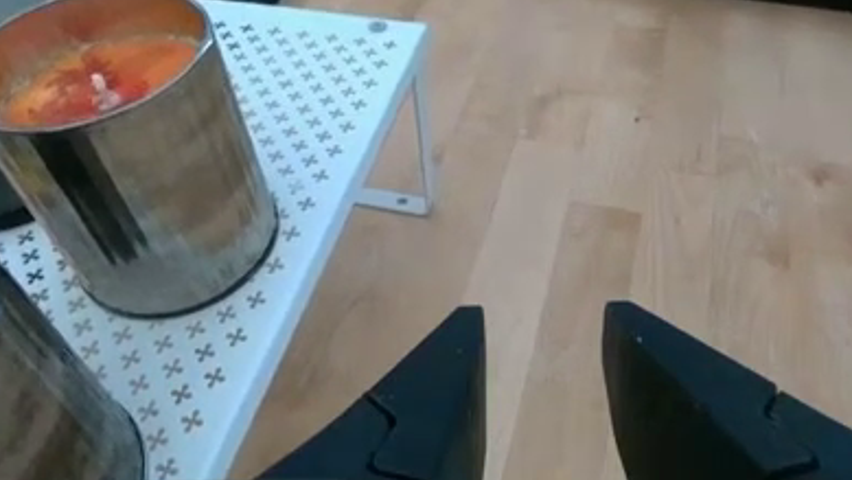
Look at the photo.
Input: Give me the width of the round candle jar @ (95,88), please.
Options: 7.2 cm | 3.3 cm | 1.5 cm | 15.7 cm
Output: 7.2 cm
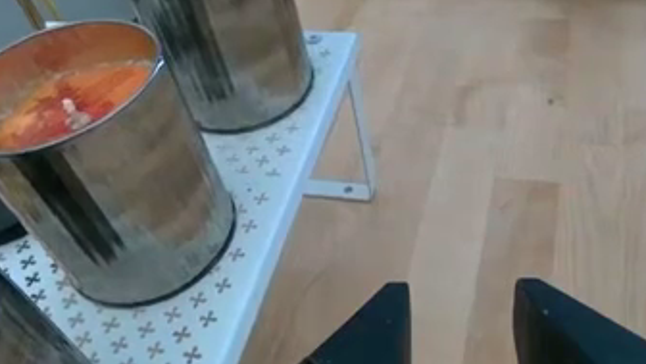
Input: Give me the width of the metal candle jar @ (110,185), please.
Options: 11.6 cm | 7.1 cm
Output: 7.1 cm
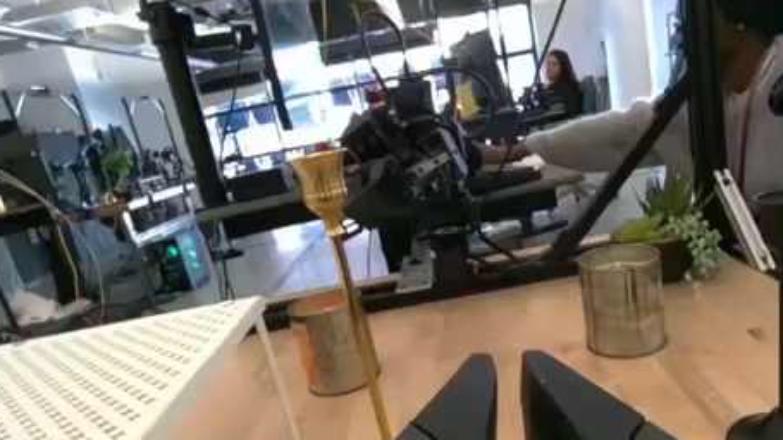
Input: Give me the width of the metal cup @ (622,267), please.
Options: 2.2 cm | 7.0 cm | 3.9 cm | 1.2 cm
Output: 7.0 cm
